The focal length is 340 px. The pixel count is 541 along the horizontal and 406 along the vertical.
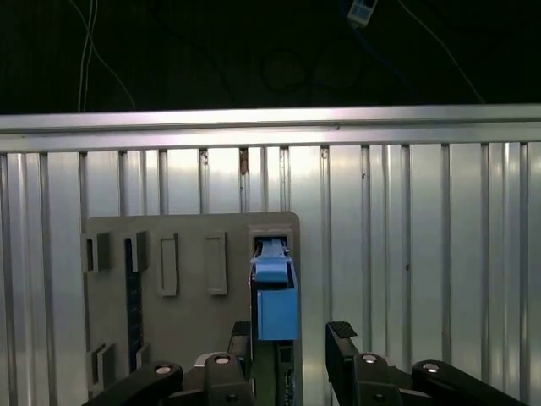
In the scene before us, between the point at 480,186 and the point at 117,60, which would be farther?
the point at 117,60

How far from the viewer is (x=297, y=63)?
3.782 feet

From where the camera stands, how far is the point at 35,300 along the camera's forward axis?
0.335 metres

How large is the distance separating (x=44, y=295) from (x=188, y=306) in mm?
149

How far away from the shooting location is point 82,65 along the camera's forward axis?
3.820 ft

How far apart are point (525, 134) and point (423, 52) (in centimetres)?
98.2

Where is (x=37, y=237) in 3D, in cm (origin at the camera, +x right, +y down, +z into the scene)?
(-23.2, 3.1, 33.3)

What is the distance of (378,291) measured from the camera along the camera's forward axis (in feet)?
1.100

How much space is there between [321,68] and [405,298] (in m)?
0.997

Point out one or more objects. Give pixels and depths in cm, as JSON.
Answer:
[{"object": "disk", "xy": [276, 307], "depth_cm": 17.3}]

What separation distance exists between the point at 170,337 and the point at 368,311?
0.198 m

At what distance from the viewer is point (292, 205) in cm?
33.3

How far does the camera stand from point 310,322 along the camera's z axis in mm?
335

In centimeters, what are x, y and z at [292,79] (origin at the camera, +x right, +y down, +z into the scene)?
(8.4, -43.7, 115.4)

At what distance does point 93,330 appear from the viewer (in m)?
0.329

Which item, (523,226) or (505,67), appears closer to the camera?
(523,226)

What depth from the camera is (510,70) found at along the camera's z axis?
1156 millimetres

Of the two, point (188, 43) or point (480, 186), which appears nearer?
point (480, 186)
